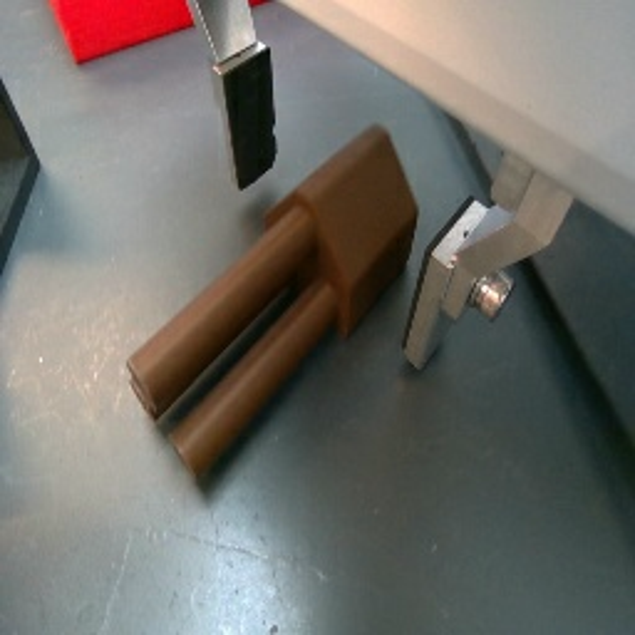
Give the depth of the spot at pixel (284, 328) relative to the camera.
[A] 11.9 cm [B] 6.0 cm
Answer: A
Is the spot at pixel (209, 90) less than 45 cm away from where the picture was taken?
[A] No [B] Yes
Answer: B
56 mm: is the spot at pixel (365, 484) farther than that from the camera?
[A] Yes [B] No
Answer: A
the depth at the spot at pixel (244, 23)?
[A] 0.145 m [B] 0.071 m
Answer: A
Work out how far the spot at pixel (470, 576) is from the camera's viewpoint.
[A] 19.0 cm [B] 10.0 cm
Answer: B
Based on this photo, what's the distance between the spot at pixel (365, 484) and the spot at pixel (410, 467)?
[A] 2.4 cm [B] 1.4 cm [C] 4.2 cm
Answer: B
